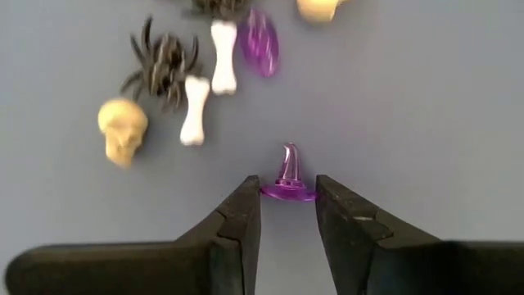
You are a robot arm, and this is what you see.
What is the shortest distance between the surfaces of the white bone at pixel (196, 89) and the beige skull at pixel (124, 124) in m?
0.012 meters.

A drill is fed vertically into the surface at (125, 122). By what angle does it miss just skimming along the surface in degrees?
68°.

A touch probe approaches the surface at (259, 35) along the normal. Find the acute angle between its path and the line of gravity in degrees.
5°.

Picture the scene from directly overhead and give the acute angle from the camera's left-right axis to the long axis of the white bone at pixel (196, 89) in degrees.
82°.

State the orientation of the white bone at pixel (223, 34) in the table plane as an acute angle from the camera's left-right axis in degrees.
89°.

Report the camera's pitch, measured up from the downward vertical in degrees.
8°.

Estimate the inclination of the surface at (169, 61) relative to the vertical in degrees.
83°.

